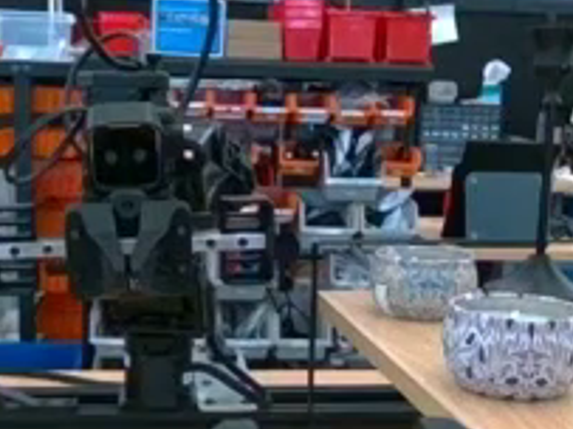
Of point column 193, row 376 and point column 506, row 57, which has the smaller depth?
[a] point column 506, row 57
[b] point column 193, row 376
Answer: [b] point column 193, row 376
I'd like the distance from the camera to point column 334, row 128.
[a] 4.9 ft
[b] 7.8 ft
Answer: [b] 7.8 ft
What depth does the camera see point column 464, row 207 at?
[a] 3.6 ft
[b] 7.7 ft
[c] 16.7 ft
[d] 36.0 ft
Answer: [b] 7.7 ft
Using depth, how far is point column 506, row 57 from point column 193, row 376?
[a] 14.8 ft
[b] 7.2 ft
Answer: [a] 14.8 ft
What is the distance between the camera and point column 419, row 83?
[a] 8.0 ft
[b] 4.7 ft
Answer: [a] 8.0 ft
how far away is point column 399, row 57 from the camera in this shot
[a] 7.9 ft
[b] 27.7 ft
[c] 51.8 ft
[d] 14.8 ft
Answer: [a] 7.9 ft
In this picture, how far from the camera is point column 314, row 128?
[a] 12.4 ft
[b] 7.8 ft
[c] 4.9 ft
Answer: [b] 7.8 ft
